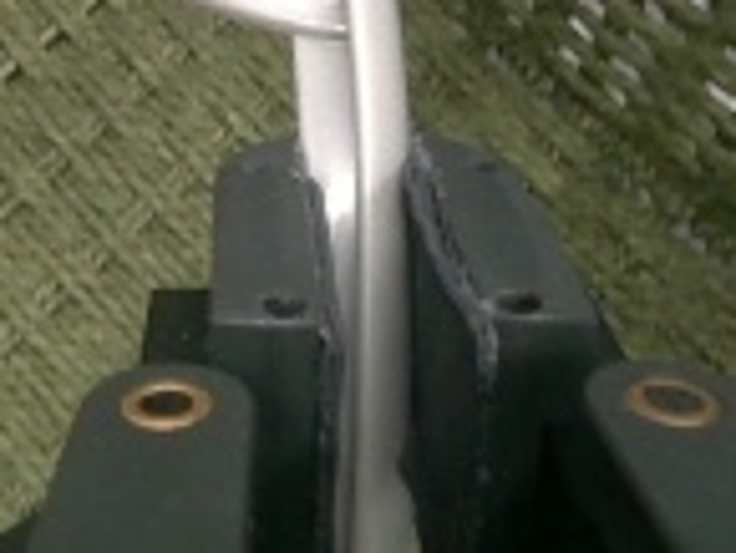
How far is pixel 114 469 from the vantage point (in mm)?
67

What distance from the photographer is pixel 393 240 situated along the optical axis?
97 mm

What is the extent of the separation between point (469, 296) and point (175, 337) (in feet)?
0.079

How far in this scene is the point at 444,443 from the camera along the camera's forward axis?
8.7 centimetres

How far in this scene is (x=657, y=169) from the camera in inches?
9.69

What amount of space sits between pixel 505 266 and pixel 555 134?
0.172m

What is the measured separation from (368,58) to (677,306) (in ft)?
0.541

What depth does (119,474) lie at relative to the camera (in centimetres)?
6.6

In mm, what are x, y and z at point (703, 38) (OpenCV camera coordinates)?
(59, -43, 199)

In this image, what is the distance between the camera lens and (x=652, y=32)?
207 millimetres

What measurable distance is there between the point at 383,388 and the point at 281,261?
0.015 meters

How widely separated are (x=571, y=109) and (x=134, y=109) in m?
0.098

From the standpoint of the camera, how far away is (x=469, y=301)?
0.273ft

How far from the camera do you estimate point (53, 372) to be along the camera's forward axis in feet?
0.739

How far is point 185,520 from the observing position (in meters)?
0.063

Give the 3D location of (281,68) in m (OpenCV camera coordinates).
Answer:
(-0.020, -0.048, 0.247)

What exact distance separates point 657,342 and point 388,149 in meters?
0.159

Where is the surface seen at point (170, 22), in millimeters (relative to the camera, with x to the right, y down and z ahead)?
(-46, -58, 245)
